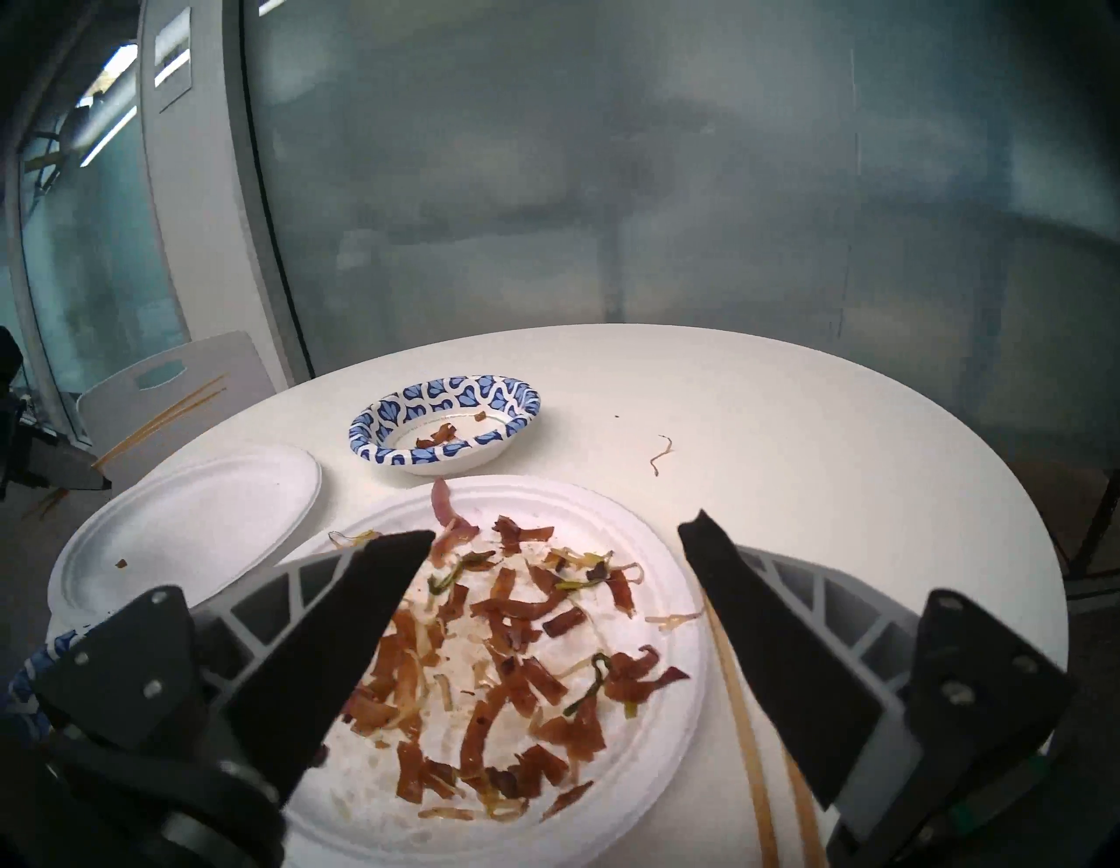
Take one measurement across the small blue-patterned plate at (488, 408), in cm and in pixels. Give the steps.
True size: about 16.8 cm
Edges: (349, 442), (539, 410)
Size in pixels = sqrt((539 - 349)^2 + (442 - 410)^2) = 193 px
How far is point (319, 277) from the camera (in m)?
1.086
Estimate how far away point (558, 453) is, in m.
0.392
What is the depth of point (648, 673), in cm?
18.3
